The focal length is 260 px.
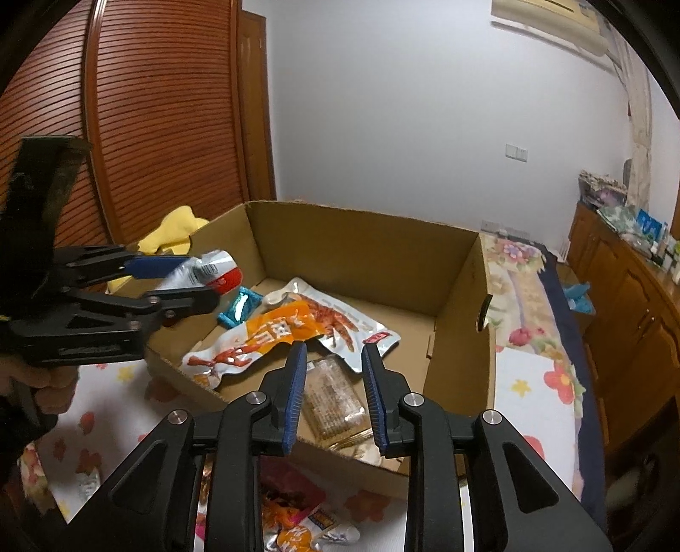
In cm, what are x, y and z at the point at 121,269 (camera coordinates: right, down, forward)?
(-16.0, -0.8, 14.9)

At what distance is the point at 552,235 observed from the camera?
147.2 centimetres

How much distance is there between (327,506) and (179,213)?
2.502 ft

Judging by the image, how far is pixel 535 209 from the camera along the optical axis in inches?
57.38

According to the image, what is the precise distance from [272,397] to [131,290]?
219 mm

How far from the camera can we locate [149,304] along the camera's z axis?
0.115 meters

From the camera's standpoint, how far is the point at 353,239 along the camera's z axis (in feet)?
1.000

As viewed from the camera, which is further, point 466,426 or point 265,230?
point 265,230

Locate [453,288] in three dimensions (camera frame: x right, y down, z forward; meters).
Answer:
(0.137, 0.008, 0.276)

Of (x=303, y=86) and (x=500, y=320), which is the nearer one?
(x=500, y=320)

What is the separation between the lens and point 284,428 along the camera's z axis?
0.068 m

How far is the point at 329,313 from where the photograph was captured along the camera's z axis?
30.4 centimetres

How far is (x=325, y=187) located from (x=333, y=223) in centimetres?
194.0

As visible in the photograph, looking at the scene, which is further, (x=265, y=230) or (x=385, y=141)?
(x=385, y=141)

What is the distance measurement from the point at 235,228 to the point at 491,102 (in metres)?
1.854

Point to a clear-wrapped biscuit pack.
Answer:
[334,395]

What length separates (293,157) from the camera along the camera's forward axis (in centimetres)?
204.7

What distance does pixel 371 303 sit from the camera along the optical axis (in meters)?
0.342
